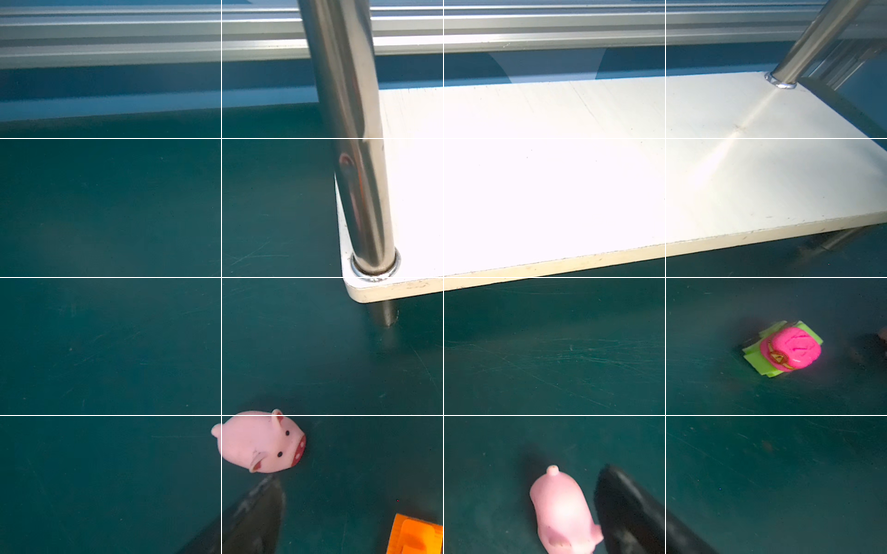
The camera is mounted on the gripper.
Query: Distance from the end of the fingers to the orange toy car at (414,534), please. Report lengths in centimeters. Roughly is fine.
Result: roughly 10 centimetres
